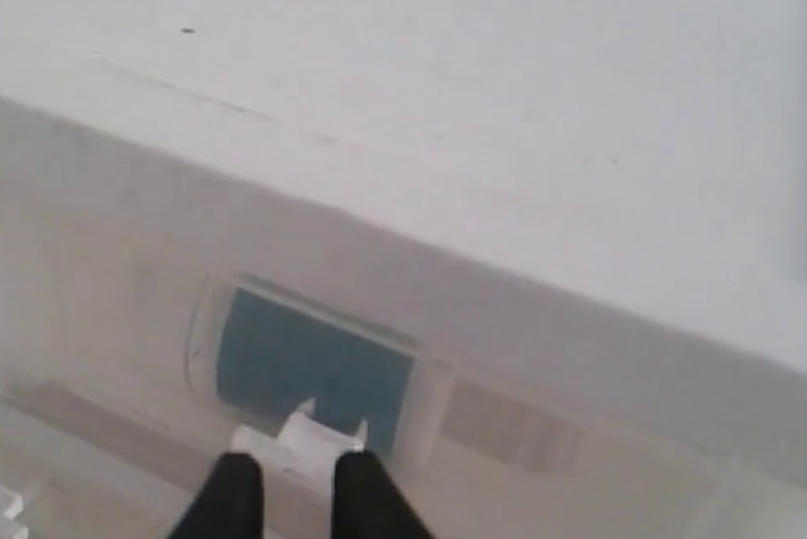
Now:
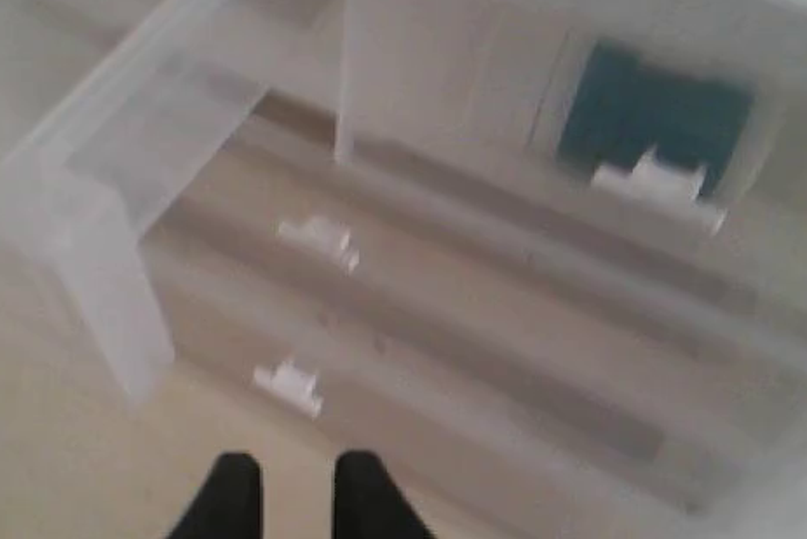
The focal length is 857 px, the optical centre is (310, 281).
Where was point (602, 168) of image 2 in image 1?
[252, 427]
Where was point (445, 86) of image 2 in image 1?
[73, 319]
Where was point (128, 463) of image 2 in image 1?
out of view
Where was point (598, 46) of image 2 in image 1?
[216, 280]
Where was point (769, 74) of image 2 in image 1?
[374, 329]
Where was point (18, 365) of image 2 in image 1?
out of view
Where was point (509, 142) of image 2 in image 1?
[157, 389]
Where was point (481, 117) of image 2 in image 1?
[121, 358]
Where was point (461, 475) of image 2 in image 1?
out of view
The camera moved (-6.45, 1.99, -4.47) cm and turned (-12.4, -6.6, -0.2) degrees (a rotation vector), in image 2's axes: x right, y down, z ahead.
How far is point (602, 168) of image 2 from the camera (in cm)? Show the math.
Same point in image 1: (252, 427)
Lens distortion: small
Corrected for the turn = (252, 427) rotated by (12.4, 6.6, 0.2) degrees = (351, 240)
Disparity in x = 351 - 602 = -251 px
Pixels from centre = 351 - 310 = 41 px
Depth = (focal length * move right - pixels from centre * move ahead) / disparity = (857 * (-6.45) - 41 * (-4.47)) / (-251) = (-5527.65 - (-183.27)) / (-251) = -5344.38 / (-251) = 21.3 cm
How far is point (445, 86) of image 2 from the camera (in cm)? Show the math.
Same point in image 1: (73, 319)
Lens distortion: small
Corrected for the turn = (73, 319) rotated by (12.4, 6.6, 0.2) degrees = (174, 133)
Disparity in x = 174 - 445 = -271 px
Pixels from centre = 174 - 310 = -136 px
Depth = (focal length * move right - pixels from centre * move ahead) / disparity = (857 * (-6.45) - (-136) * (-4.47)) / (-271) = (-5527.65 - 607.92) / (-271) = -6135.57 / (-271) = 22.6 cm
